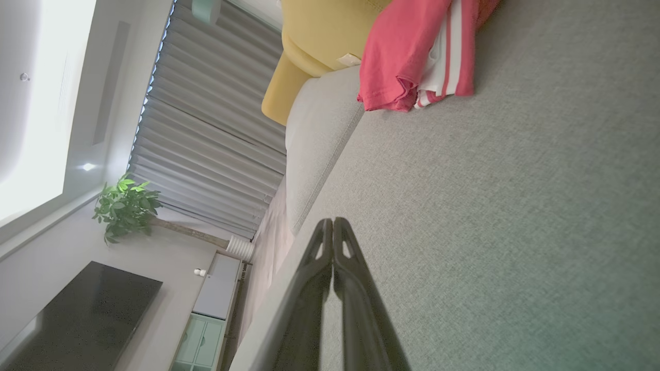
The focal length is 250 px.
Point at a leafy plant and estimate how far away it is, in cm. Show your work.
Pixel: (127, 204)
Edge pixels: (113, 242), (135, 185)
Span in pixels = sqrt((135 - 113)^2 + (242 - 185)^2) = 61 px
True span ≈ 75.1 cm
Distance from the camera = focal length * true span / span in pixels = 250 * 75.1 / 61 = 307.8 cm
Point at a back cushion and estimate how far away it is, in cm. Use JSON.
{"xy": [322, 142], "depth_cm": 73.0}
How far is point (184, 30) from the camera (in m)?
3.09
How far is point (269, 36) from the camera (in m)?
3.27
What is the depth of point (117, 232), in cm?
302.9
